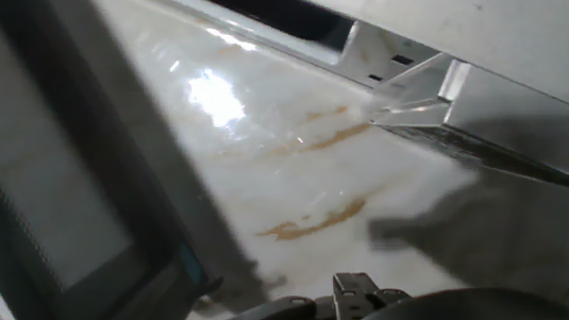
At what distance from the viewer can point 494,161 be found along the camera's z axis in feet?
0.809

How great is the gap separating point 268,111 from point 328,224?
0.123 metres

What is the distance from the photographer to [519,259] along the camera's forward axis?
457 millimetres

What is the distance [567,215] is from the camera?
0.452 meters

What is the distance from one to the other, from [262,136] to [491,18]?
0.299m

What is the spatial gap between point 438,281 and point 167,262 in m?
0.255

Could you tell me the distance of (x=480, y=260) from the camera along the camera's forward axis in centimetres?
45.8

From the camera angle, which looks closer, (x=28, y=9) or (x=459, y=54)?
(x=459, y=54)

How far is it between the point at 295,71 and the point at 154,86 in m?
0.135

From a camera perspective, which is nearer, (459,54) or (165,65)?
(459,54)

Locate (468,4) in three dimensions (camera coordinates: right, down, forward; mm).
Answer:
(66, -56, 177)

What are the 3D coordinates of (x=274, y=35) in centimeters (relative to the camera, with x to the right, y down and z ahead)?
(-0.8, -10.8, 42.0)

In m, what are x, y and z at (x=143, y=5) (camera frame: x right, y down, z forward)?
(-0.133, -0.145, 0.455)

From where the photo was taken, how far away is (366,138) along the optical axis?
0.455 metres

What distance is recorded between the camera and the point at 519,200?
0.453 metres

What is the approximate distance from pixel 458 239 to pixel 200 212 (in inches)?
9.75

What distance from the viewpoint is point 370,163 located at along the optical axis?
0.457 metres

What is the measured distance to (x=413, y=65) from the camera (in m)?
0.242

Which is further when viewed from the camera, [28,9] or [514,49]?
[28,9]

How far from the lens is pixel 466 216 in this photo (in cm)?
45.6

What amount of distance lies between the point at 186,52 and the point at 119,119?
0.302ft
